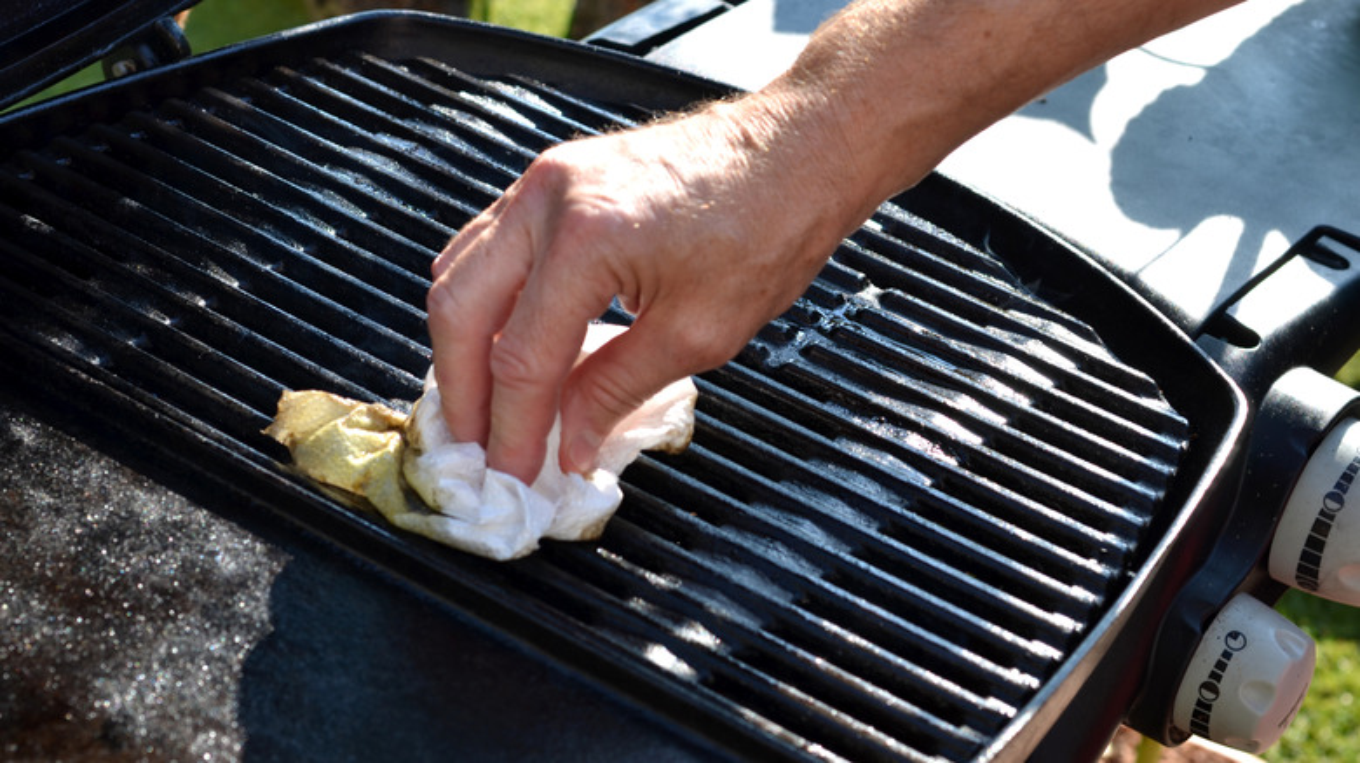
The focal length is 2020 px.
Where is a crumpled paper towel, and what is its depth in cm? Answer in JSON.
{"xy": [461, 471], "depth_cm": 75.3}
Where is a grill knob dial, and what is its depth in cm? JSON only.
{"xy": [1245, 676], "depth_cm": 80.7}
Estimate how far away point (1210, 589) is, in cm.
82.2
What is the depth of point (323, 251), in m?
0.883
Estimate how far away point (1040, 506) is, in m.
0.802
